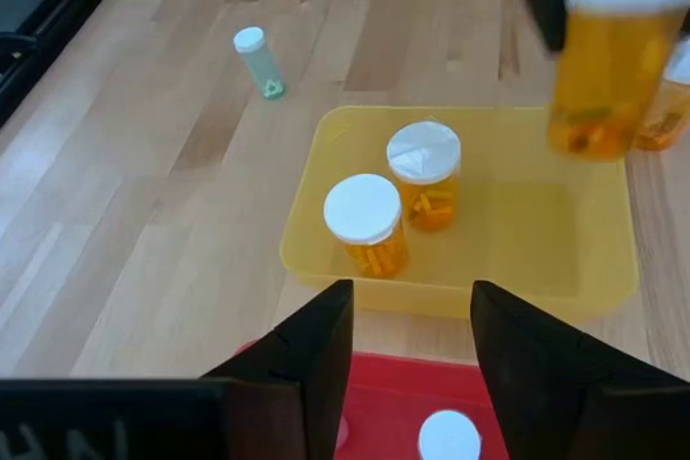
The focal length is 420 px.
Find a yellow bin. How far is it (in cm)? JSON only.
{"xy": [562, 289], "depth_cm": 26.5}
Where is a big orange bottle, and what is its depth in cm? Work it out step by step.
Location: (608, 81)
Edge pixels: (555, 65), (659, 83)
Apparent span = √((659 − 555)² + (83 − 65)²) = 106 px
Physical span ≈ 3.9 cm
Distance from the camera = focal length × physical span ÷ apparent span = 420 × 3.9 ÷ 106 = 15.5 cm
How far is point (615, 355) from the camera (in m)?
0.065
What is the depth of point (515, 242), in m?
0.287
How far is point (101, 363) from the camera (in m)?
0.294
